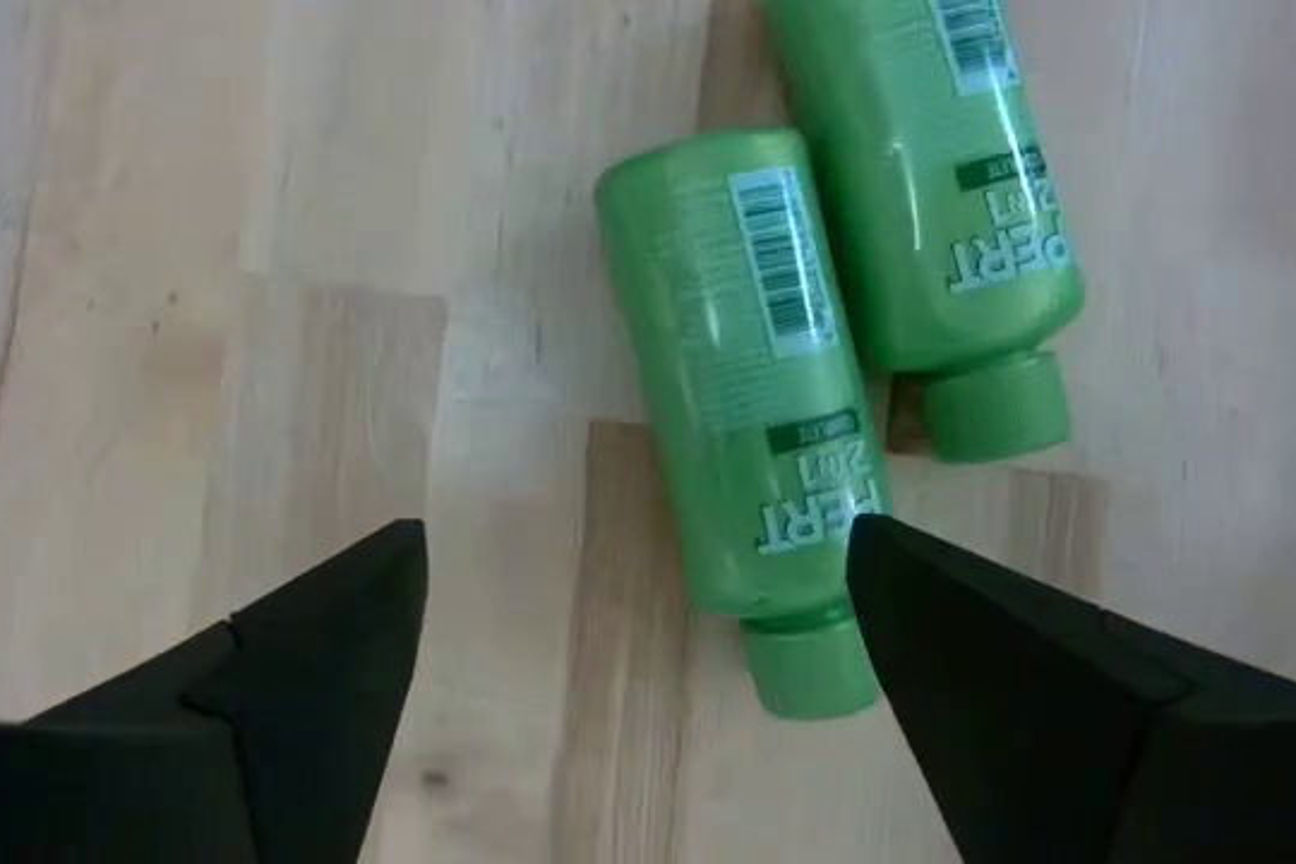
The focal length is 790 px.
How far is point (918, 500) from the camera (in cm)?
15.4
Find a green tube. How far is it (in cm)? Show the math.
Position in the image: (706, 205)
Opposite edges: (690, 140), (832, 715)
Span in pixels = √((832 - 690)² + (715 - 140)²) = 592 px
Real span ≈ 10.1 cm
Depth = focal length · real span / span in pixels = 790 · 10.1 / 592 = 13.5 cm
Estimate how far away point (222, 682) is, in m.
0.06
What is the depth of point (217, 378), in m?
0.16
